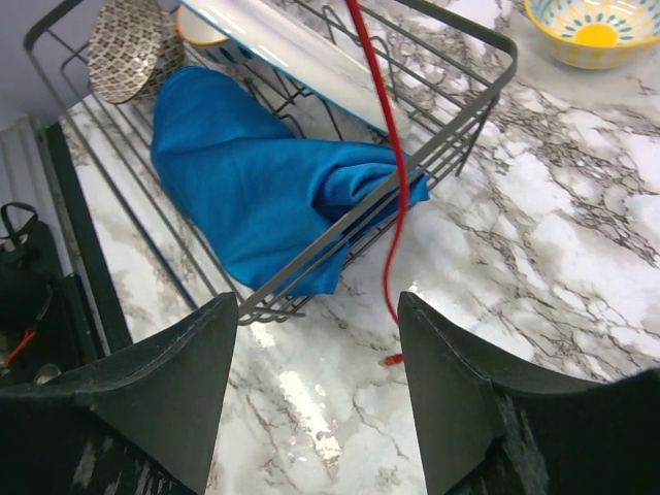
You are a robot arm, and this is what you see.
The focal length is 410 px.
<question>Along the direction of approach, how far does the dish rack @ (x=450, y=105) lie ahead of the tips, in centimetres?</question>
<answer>25.9</answer>
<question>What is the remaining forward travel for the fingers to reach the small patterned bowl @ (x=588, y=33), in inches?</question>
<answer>11.2</answer>
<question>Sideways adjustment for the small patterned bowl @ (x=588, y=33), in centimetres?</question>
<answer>23.1 right</answer>
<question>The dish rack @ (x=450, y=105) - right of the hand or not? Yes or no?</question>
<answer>yes</answer>
